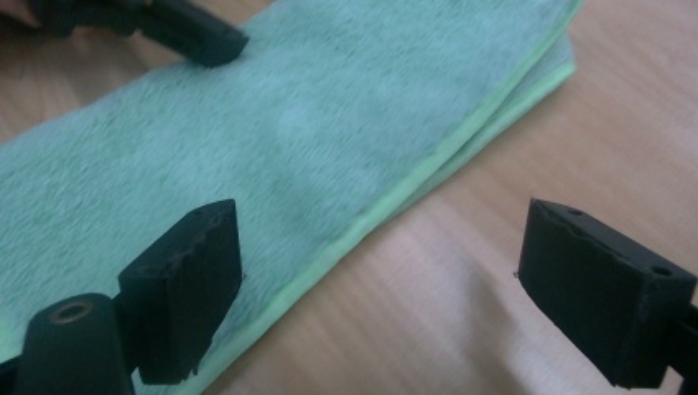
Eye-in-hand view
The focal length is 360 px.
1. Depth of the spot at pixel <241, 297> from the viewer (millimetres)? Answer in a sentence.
In this image, the depth of the spot at pixel <241, 297> is roughly 118 mm.
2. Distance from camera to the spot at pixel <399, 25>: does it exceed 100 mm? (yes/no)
Yes.
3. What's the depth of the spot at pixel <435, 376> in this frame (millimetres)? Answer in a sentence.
The z-distance from the camera to the spot at pixel <435, 376> is 109 mm.
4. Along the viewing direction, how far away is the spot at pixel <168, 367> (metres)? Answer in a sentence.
In this image, the depth of the spot at pixel <168, 367> is roughly 0.066 m.
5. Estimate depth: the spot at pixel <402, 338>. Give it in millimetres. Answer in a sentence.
The estimated depth of the spot at pixel <402, 338> from the camera is 114 mm.
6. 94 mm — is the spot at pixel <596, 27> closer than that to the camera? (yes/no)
No.
